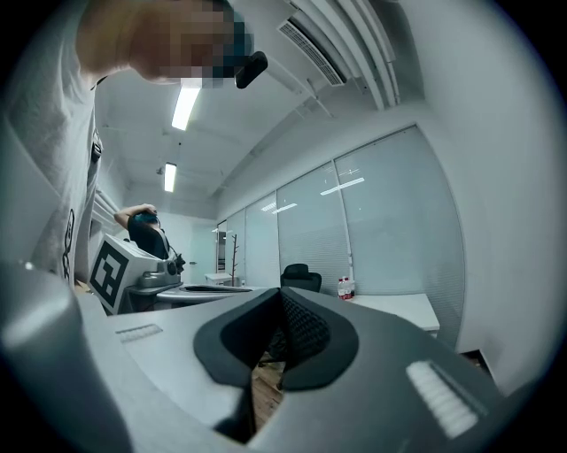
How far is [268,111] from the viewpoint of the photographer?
1.575 metres

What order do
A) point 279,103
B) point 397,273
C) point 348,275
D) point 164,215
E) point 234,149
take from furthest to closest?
1. point 164,215
2. point 234,149
3. point 279,103
4. point 348,275
5. point 397,273

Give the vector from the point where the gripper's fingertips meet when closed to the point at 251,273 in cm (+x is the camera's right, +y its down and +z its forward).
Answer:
(-60.4, 87.4, 231.3)

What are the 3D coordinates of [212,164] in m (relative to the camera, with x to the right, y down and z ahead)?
(-1.548, -1.326, 2.571)

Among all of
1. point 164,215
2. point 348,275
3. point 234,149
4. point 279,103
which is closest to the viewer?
point 348,275

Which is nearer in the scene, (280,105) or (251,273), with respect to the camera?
(280,105)

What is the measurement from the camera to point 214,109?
1.402 metres

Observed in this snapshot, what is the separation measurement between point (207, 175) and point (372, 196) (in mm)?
3397

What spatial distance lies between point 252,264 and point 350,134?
254.1cm

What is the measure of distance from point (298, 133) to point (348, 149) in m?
0.961

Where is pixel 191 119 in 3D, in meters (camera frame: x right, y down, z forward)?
(-1.369, -1.588, 1.454)

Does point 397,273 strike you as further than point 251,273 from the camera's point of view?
No

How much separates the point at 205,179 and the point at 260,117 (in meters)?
2.222

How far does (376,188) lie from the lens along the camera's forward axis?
3.608 feet

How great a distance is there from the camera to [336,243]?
1349mm

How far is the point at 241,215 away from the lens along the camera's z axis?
2.945m

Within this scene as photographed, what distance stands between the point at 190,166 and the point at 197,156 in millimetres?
436

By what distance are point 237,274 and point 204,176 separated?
250.8 cm

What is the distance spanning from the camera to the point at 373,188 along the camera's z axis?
3.671 ft

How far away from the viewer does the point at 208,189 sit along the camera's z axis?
141.07 inches

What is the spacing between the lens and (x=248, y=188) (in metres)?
2.786

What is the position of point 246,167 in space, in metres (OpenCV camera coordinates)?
(-0.860, -1.347, 2.946)

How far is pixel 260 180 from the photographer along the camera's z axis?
8.174ft

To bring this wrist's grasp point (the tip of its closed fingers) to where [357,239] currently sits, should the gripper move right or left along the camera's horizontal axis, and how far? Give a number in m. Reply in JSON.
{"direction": "right", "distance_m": 0.721}

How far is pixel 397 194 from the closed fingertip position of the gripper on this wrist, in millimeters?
1360

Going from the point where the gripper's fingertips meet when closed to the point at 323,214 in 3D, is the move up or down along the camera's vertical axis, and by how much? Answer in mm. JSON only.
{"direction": "up", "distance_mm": 173}
